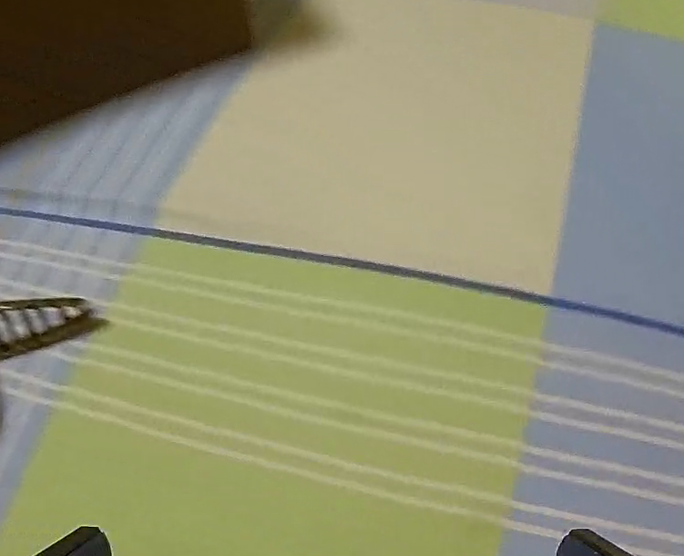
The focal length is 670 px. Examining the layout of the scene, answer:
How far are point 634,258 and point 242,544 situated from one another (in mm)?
160

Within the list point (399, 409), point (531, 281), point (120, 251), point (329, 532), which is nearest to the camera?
point (329, 532)

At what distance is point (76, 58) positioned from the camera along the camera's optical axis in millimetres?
274

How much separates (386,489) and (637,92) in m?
0.205

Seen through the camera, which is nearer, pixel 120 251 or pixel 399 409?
pixel 399 409

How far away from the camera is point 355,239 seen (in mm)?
237

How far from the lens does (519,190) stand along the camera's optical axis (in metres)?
0.244

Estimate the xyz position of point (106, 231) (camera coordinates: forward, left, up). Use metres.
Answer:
(0.253, 0.091, 0.020)

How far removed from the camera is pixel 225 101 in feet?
0.946

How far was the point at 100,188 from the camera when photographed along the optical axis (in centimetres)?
26.7

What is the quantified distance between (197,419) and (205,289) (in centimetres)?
4.9

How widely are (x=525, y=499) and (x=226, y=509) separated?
0.280 ft

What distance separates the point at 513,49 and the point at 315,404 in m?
0.191

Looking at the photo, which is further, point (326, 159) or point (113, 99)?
point (113, 99)

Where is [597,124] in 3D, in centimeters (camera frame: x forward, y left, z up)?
(26.2, -10.4, 6.5)

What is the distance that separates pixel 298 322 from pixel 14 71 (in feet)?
0.569

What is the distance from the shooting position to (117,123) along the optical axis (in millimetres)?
289

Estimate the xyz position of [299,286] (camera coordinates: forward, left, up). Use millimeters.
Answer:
(228, 14, -3)

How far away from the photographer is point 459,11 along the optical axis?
31.5 centimetres

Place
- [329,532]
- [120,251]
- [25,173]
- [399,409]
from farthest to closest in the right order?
[25,173] > [120,251] > [399,409] > [329,532]

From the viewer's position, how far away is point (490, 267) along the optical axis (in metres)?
0.226

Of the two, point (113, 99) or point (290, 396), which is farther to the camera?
point (113, 99)

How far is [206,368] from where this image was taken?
0.699ft
